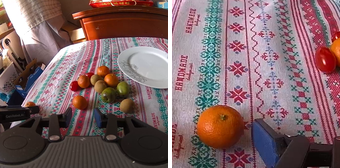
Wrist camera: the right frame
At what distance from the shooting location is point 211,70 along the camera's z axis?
20.0 centimetres

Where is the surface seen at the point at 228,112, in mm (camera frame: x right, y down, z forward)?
(-18, 19, 151)

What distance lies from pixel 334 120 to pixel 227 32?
5.30 inches

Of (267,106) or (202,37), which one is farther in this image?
(202,37)

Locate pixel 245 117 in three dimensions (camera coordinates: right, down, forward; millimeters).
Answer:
(-7, 26, 180)

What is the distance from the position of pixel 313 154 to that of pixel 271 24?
0.583 ft

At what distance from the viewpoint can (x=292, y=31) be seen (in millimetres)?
257

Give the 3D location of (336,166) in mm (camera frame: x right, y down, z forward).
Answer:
(30, 30, 78)

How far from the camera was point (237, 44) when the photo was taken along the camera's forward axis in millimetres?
226

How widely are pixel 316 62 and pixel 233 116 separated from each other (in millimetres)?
113

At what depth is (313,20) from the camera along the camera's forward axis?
0.906ft

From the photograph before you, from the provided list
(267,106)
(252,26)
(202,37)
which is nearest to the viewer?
(267,106)

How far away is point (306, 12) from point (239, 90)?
0.501ft

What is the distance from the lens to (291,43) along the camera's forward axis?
0.800ft

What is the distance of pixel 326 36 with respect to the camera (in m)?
0.26

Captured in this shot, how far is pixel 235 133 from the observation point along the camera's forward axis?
0.15 metres

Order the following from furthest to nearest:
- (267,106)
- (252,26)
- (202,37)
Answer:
(252,26) → (202,37) → (267,106)

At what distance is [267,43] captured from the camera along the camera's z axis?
227mm

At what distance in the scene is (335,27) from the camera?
274 millimetres

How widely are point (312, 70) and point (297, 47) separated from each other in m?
0.03

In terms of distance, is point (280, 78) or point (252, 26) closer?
point (280, 78)

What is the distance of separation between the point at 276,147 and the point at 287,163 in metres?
0.02
